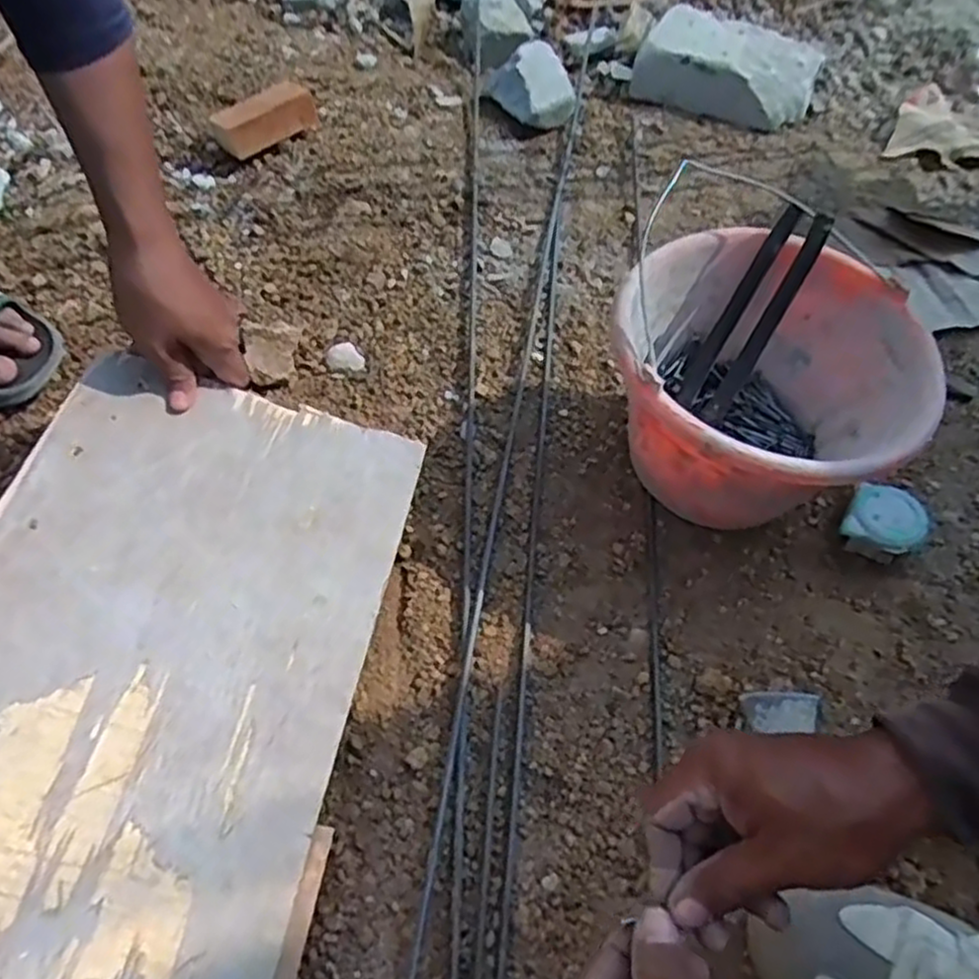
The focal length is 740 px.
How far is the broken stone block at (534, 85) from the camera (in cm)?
96.9
